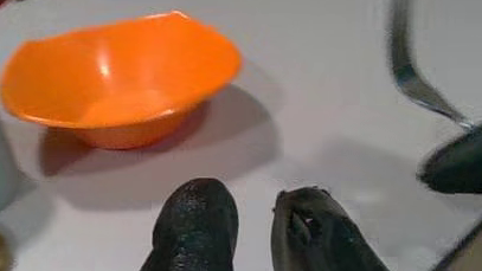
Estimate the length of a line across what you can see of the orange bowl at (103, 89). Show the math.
Physical span ≈ 17.1 cm
Edges: (8, 108), (240, 62)
Span in the image = √((240 - 8)² + (108 - 62)²) = 237 px
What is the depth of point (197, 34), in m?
0.423
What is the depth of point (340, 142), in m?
0.370
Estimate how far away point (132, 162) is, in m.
0.368
